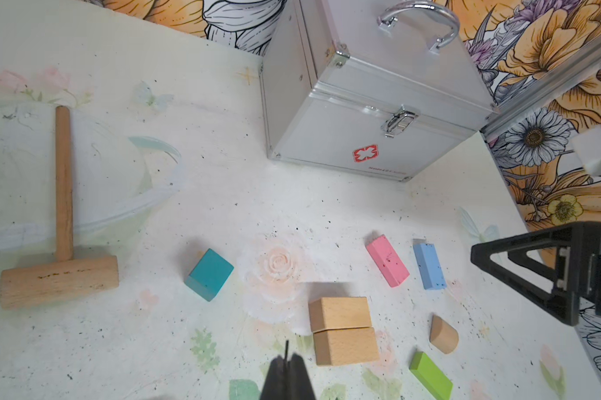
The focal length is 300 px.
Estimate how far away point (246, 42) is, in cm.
46.9
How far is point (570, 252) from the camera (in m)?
0.205
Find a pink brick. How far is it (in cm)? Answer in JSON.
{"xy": [379, 248], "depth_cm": 39.1}
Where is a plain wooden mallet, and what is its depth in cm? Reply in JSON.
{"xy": [65, 279], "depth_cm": 22.4}
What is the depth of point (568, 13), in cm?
51.8
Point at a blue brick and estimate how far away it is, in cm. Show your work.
Position in the image: (206, 279)
Edges: (196, 265), (222, 285)
Span in the image = sqrt((222 - 196)**2 + (285 - 265)**2) = 33 px
Actual span ~ 2.9 cm
Distance from the camera = focal length * actual span / span in the image = 300 * 2.9 / 33 = 26.4 cm
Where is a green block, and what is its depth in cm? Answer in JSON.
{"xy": [426, 371], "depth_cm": 34.4}
